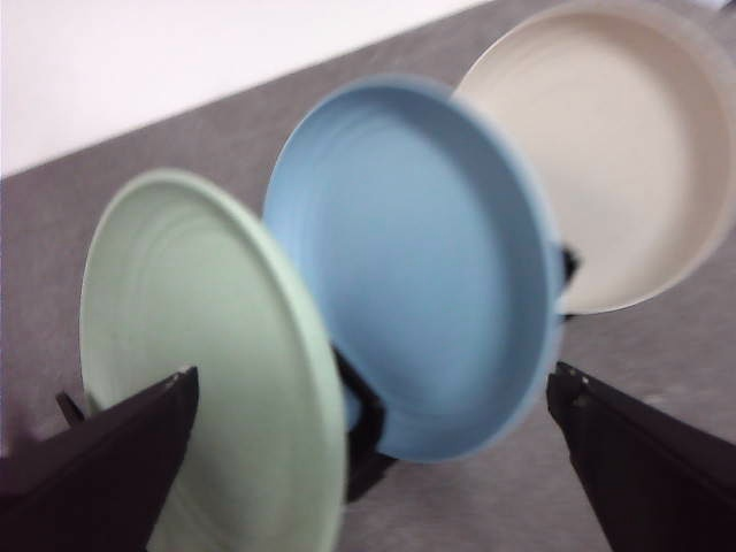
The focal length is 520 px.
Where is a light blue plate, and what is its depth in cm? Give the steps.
Pixel: (407, 213)
Edges: (343, 88), (511, 424)
Span in pixels = sqrt((511 - 343)^2 + (424 - 88)^2) = 376 px
Physical span ≈ 19.1 cm
Depth = focal length * physical span / span in pixels = 520 * 19.1 / 376 = 26.4 cm
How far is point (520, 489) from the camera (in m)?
0.31
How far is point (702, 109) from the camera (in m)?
0.30
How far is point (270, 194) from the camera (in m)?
0.33
